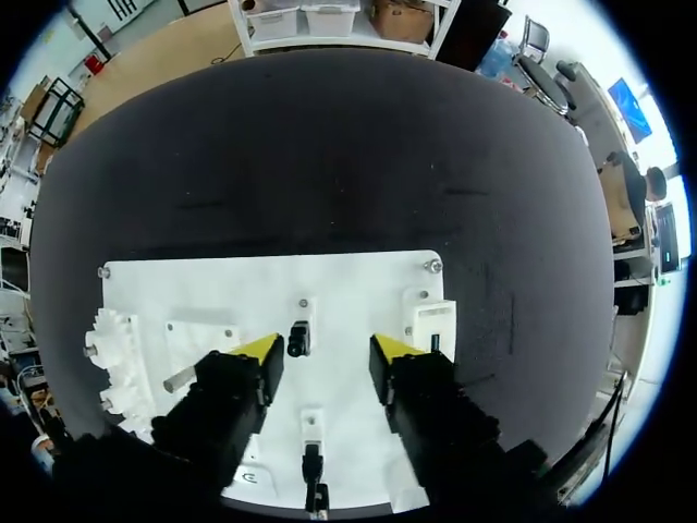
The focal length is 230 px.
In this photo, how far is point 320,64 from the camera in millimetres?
169

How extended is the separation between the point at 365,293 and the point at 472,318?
91 mm

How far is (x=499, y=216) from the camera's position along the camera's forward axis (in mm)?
160

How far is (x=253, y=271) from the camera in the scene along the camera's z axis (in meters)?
0.141

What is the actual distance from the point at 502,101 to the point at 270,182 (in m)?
0.285

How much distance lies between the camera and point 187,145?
15.5 cm

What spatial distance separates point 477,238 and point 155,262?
0.827 feet

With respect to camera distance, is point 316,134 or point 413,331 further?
point 316,134

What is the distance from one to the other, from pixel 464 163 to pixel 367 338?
0.525 ft

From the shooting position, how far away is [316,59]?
0.556 ft

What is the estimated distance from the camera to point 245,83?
16.4 cm

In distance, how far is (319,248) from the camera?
15.1 centimetres

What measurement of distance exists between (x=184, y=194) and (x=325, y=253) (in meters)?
0.122

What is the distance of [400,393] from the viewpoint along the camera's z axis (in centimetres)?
6.8

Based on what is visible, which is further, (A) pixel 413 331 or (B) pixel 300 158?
(B) pixel 300 158

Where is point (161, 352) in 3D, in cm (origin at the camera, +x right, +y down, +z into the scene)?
(-13.6, 7.6, 13.0)

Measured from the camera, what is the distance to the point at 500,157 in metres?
0.167

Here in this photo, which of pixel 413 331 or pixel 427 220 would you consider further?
pixel 427 220

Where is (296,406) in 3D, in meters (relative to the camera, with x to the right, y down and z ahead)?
(-0.027, 0.105, 0.132)

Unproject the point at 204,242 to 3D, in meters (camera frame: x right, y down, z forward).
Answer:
(-0.095, -0.009, 0.148)
